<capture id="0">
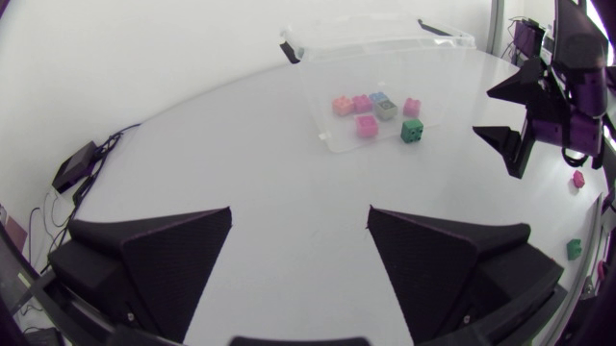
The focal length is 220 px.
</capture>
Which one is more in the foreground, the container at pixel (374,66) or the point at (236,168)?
The container at pixel (374,66).
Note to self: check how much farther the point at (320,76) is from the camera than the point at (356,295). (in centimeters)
Close to 5.2 centimeters.
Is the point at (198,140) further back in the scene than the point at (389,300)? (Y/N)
Y
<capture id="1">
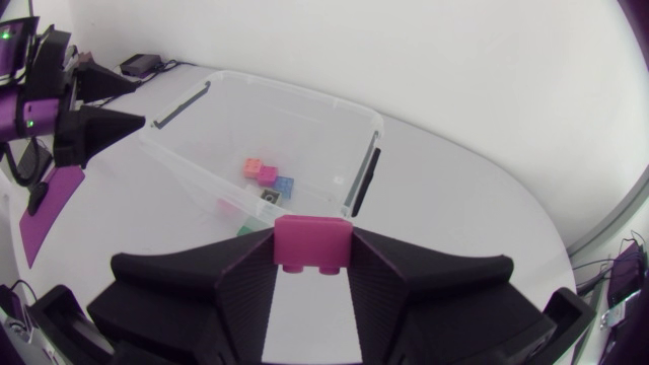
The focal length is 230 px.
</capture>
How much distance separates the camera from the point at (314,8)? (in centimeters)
45.7 centimeters, roughly.
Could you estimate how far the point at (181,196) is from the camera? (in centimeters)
It's 38.3 centimeters away.
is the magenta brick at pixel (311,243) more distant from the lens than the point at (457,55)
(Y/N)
N
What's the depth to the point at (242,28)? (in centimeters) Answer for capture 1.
Approximately 56.5 centimeters.
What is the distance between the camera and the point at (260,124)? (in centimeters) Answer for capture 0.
Roughly 43.1 centimeters from the viewpoint.
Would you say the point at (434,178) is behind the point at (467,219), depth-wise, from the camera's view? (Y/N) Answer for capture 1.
Y
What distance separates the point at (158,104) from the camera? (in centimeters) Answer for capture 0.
Its depth is about 56.6 centimeters.
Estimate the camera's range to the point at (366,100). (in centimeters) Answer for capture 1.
Its depth is about 59.6 centimeters.
